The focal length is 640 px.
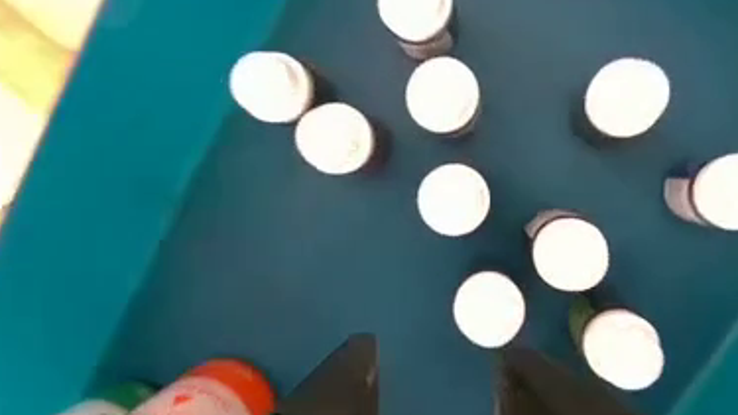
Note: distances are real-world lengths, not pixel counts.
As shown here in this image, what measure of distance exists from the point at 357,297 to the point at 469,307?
0.053 metres

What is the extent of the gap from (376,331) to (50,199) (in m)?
0.099

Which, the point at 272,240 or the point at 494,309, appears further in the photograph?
the point at 272,240

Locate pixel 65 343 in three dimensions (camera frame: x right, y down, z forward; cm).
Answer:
(-9.4, 4.2, 19.5)

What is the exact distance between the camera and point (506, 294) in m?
0.153

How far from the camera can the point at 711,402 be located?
0.178 metres

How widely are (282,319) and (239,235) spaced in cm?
3.0

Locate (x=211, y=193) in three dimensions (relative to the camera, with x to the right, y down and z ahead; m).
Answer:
(-0.050, -0.004, 0.206)

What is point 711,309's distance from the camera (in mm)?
180

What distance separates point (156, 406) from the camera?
6.84 inches

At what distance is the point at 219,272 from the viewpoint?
207 mm

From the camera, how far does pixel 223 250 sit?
0.206 meters

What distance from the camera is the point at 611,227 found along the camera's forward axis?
18.4 centimetres

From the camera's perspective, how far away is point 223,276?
0.679 feet

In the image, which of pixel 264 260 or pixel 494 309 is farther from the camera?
pixel 264 260

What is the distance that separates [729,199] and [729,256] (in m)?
0.044

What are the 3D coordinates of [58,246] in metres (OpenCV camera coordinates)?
(-0.084, 0.011, 0.173)

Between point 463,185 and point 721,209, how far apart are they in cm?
6.0

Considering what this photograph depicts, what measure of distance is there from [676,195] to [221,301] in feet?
0.460

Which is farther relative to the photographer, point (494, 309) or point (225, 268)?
point (225, 268)

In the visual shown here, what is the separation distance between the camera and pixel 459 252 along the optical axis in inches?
7.60
